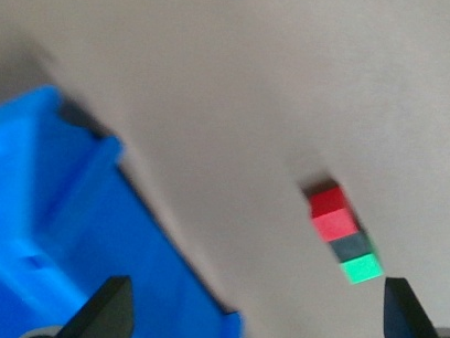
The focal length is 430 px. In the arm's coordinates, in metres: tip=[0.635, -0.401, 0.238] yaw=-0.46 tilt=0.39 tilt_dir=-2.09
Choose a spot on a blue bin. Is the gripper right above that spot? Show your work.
Blue bin: at (38, 218)
Going straight down, the gripper lands at: (278, 89)
Offset right in the picture ≈ -0.154 m
Offset up in the picture ≈ -0.037 m
Picture right, in the arm's axes = (cos(yaw), sin(yaw)) = (cos(-0.46), sin(-0.46)) = (0.896, -0.444)
Picture up, in the arm's axes = (-sin(yaw), cos(yaw)) = (0.444, 0.896)
Move = offset right × picture right + offset up × picture up = -0.154 × (0.896, -0.444) + (-0.037) × (0.444, 0.896) = (-0.154, 0.035) m
Goal = tip + move = (0.635, -0.401) + (-0.154, 0.035) = (0.481, -0.366) m
Length of the move = √((-0.154)² + 0.035²) = 0.158 m
Lined up (within 0.02 m)? 0.158 ≥ 0.02, so no
